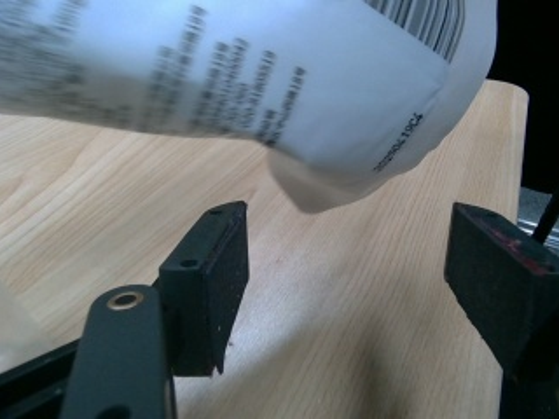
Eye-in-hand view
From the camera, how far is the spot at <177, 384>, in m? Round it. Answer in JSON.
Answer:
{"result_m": 0.13}
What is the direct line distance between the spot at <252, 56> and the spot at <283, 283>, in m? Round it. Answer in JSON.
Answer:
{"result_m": 0.11}
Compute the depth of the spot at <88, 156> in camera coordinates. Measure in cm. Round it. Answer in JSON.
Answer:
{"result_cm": 25}
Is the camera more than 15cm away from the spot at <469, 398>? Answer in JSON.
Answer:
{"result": false}
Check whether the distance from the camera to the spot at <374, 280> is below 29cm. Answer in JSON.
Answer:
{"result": true}
